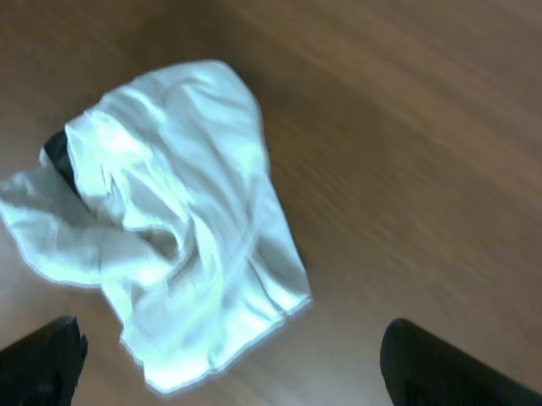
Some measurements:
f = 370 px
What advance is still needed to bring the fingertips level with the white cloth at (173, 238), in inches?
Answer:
4
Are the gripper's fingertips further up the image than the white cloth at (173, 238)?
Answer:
no
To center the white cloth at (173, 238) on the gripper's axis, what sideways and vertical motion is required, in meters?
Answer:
0.03 left, 0.04 down
